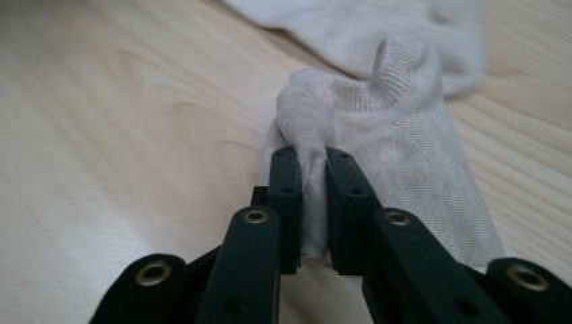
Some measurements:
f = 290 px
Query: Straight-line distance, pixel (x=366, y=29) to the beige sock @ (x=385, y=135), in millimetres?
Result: around 70 mm
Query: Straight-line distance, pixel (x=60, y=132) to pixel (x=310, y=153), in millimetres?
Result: around 111 mm
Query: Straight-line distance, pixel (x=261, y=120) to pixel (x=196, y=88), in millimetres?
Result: around 36 mm
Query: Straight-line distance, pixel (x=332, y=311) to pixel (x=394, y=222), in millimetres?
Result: around 47 mm
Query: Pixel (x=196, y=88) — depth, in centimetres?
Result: around 13.7 cm
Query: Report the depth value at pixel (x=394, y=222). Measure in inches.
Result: around 2.7 in
